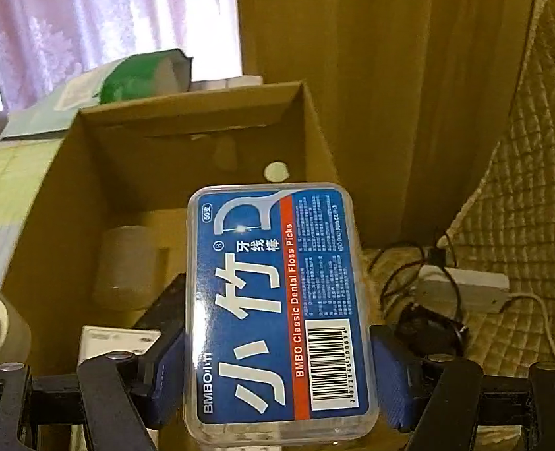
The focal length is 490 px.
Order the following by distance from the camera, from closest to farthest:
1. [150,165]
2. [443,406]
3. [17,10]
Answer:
[443,406], [150,165], [17,10]

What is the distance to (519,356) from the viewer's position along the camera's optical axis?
0.689 m

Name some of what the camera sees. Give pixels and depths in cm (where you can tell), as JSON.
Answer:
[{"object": "white carton", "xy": [114, 342]}, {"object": "pale round lid", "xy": [130, 266], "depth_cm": 41.0}, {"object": "clear floss pick case", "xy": [280, 312]}]

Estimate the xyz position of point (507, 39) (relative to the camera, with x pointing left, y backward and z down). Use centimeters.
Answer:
(-39.5, -74.0, -31.7)

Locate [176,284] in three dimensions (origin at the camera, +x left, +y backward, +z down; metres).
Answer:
(0.083, -0.403, 0.049)

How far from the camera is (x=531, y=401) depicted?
0.078 meters

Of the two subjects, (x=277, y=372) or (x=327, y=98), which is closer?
(x=277, y=372)

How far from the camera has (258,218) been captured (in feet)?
0.464

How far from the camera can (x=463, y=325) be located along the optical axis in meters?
0.729

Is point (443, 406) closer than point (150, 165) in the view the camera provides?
Yes

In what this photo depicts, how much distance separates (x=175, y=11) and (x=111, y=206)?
1.124 metres

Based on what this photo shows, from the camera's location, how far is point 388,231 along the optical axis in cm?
100.3

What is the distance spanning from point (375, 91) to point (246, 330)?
2.362 ft

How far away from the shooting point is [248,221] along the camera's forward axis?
141mm

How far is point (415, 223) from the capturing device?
1.001 m

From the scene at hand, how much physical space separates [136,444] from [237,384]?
5.3cm

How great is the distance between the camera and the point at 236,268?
0.134 meters

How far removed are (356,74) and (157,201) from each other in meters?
0.419
